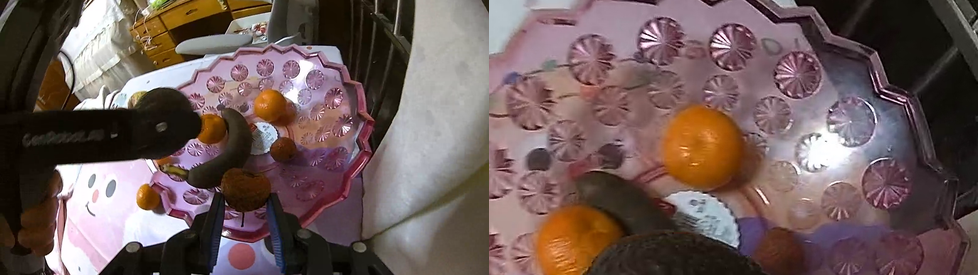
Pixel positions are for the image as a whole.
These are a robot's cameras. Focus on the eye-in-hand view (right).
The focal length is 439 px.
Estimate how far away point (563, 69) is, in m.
0.225
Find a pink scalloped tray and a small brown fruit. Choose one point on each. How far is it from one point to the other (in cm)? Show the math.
Pink scalloped tray: at (901, 119), depth ≈ 22.8 cm
Small brown fruit: at (778, 252), depth ≈ 22.6 cm
Difference in the image plane ≈ 10.5 cm
Depth difference = 22.8 − 22.6 = 0.2 cm
Distance = √(difference in the image plane² + depth difference²) = √(10.5² + 0.2²) = 10.5 cm
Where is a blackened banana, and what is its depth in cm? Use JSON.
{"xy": [624, 204], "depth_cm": 21.9}
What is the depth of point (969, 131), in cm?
32.4
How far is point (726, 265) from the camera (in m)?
0.098
